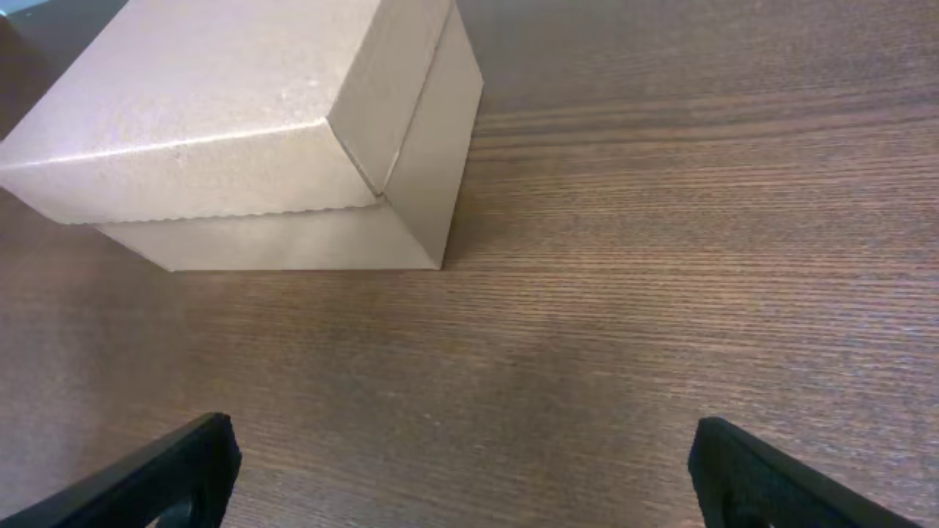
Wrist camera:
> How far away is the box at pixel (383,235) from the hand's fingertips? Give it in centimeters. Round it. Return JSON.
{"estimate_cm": 13}
